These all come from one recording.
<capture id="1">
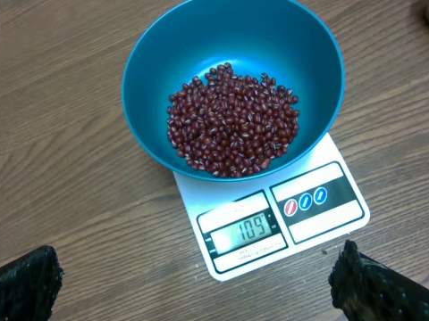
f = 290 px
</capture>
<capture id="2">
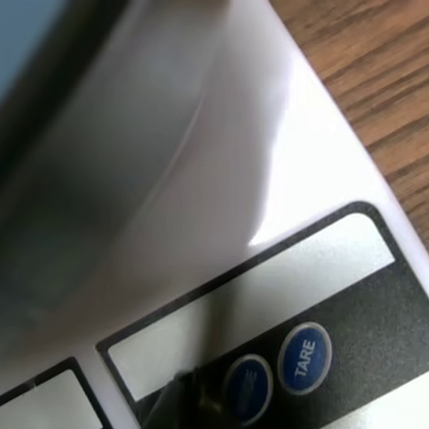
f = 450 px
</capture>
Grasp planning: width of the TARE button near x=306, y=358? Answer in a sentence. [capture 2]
The span of the TARE button near x=306, y=358 from edge to edge is 1.1 cm.
